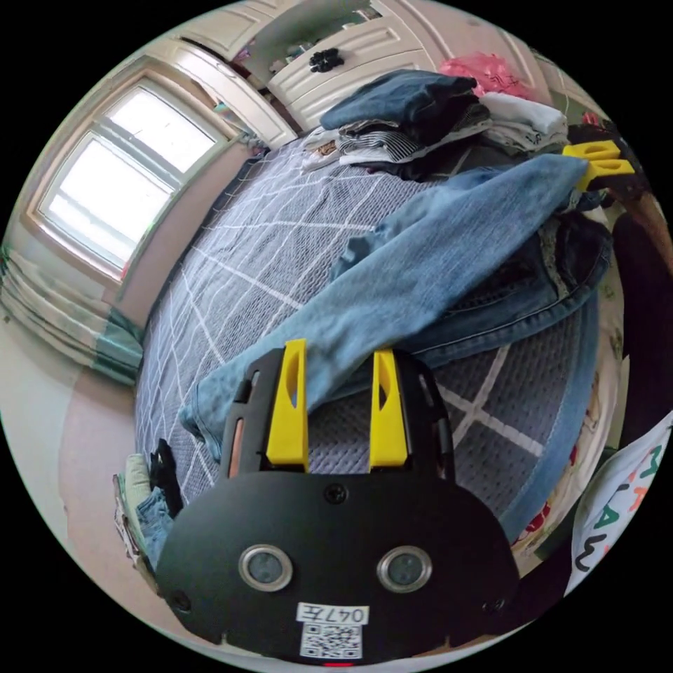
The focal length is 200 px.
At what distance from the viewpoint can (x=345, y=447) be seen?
0.191 meters

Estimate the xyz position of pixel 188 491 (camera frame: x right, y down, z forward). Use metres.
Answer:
(-0.349, 0.343, 0.293)

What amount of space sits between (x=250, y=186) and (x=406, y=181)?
1.207 metres

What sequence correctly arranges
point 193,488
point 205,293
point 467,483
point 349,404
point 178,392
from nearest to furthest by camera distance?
point 467,483 < point 349,404 < point 193,488 < point 178,392 < point 205,293

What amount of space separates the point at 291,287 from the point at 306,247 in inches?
3.98

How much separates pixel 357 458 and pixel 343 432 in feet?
0.106

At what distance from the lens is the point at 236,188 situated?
46.79 inches

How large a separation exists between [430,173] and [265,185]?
0.884m

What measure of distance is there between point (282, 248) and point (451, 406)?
17.36 inches

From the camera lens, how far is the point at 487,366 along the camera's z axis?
15.2 cm

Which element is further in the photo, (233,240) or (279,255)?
(233,240)

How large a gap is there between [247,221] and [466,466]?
92.9 cm

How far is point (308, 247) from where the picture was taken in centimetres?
36.4

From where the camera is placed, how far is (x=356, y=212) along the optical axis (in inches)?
13.07

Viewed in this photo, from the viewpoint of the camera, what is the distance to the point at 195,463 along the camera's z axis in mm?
302

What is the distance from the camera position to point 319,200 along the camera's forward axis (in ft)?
1.375

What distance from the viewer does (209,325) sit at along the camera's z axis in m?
0.461

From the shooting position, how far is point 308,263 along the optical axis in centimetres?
34.4

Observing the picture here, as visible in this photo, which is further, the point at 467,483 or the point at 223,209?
the point at 223,209

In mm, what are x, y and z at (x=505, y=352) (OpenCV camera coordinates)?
(154, 9, 146)

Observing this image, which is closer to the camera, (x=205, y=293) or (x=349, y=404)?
(x=349, y=404)

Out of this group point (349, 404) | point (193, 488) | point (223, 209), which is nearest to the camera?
point (349, 404)

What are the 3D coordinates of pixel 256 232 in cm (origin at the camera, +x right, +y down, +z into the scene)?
(-27.3, -35.7, 55.2)
